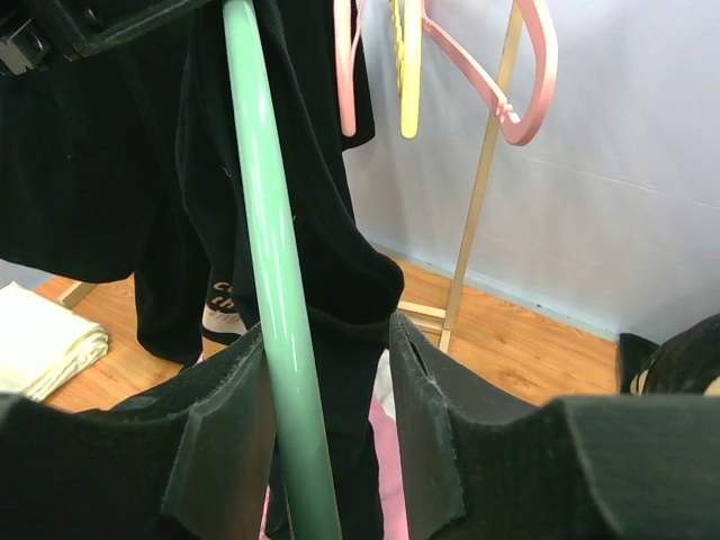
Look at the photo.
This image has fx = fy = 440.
- Point (140, 352) to point (630, 50), how far in inches? Use a full sentence.
- Measured point to point, point (140, 352) and point (630, 50) are 29.5 inches apart.
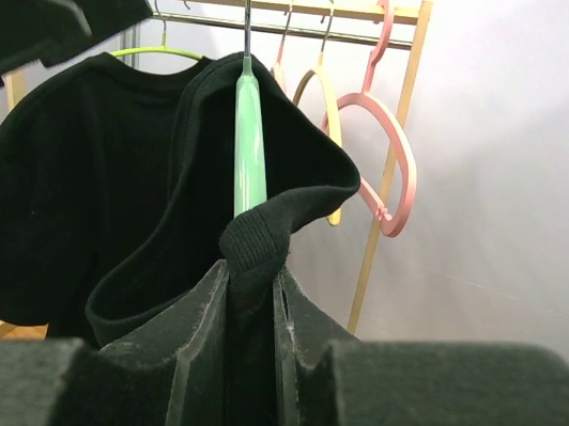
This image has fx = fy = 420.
- Point (50, 172) to point (482, 258), how far in inches? Use a full sentence.
- Measured point to point, point (50, 172) and point (482, 258) are 24.5 inches apart.
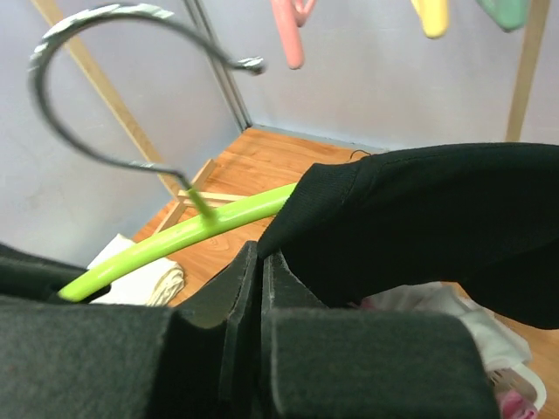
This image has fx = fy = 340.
- Point (232, 99) to point (295, 223), how far in inches? Use a full sentence.
- Measured point to point, point (232, 99) and point (295, 223) are 33.0 inches apart.
